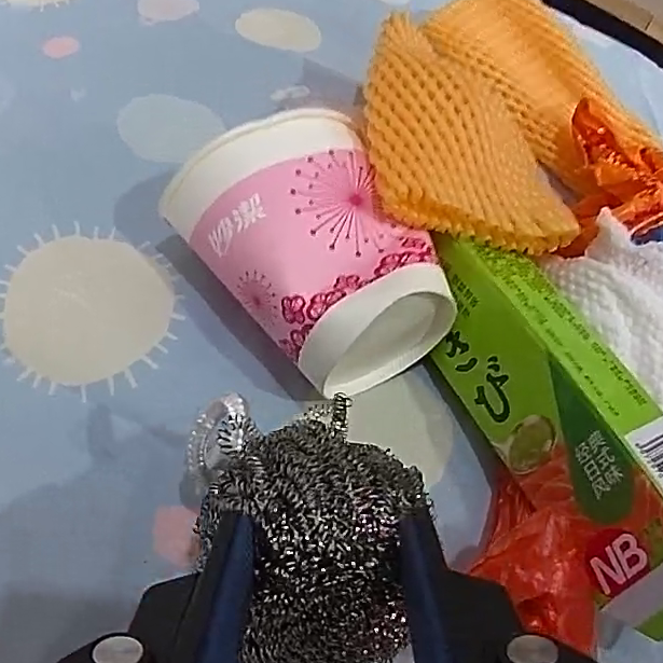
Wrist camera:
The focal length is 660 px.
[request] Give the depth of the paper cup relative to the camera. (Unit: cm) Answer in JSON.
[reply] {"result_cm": 20.0}
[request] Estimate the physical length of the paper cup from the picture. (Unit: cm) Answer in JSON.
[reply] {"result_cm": 10.0}
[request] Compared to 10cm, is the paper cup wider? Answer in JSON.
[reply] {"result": false}
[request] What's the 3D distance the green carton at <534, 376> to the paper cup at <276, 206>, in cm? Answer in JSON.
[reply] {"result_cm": 9.4}
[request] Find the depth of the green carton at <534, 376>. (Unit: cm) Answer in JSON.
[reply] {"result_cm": 19.1}
